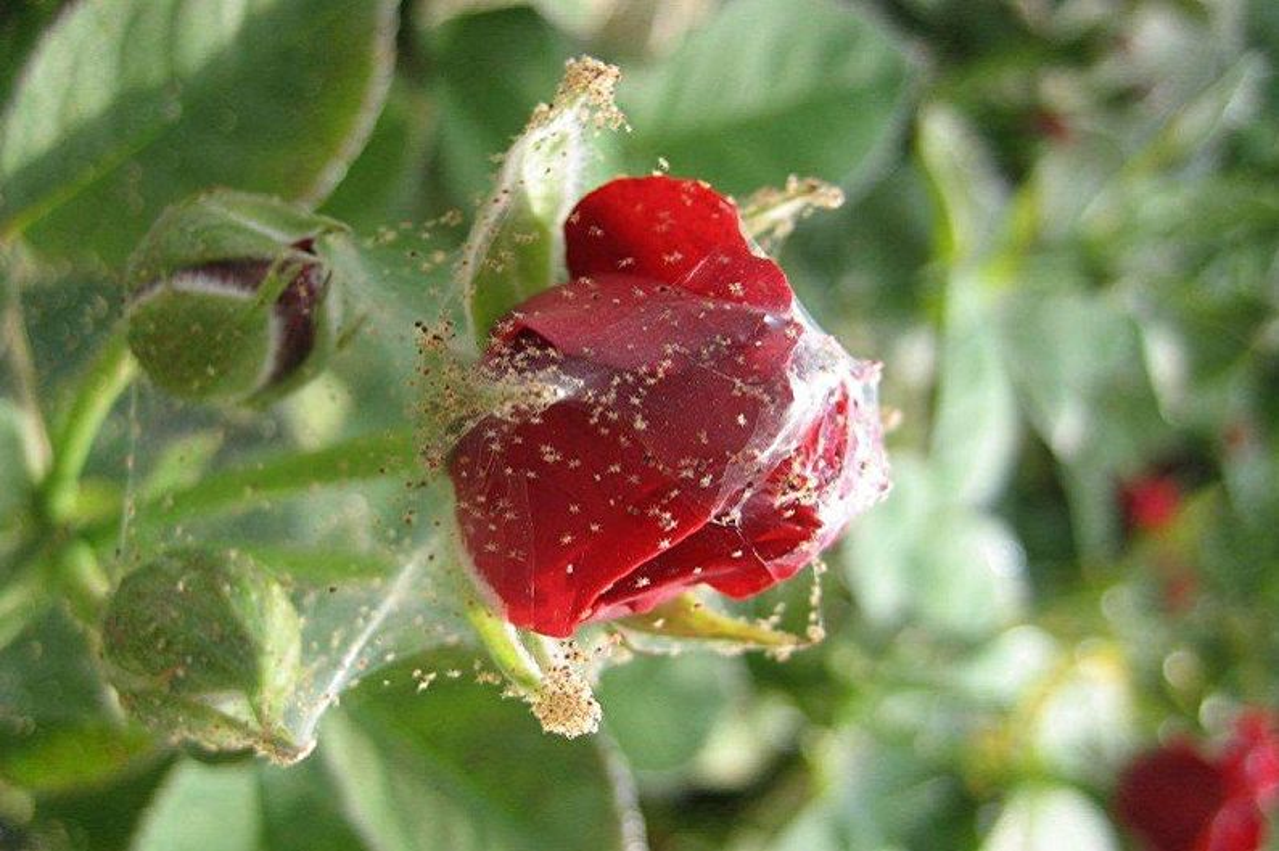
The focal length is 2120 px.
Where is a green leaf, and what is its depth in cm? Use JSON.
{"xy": [967, 316], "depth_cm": 24.2}
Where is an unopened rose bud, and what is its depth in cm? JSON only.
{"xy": [232, 298], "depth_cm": 13.3}
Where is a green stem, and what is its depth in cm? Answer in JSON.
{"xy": [86, 423], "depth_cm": 14.8}
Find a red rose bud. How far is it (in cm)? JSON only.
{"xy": [662, 422], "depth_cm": 12.0}
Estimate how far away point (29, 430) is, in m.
0.155
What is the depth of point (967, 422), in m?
0.237
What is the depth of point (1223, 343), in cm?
27.7
